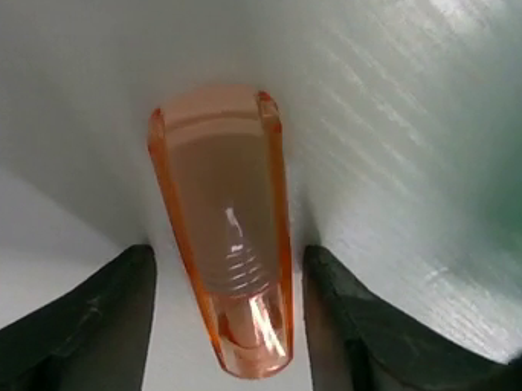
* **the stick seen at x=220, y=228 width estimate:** 2.6 cm
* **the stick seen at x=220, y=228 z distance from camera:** 12.7 cm
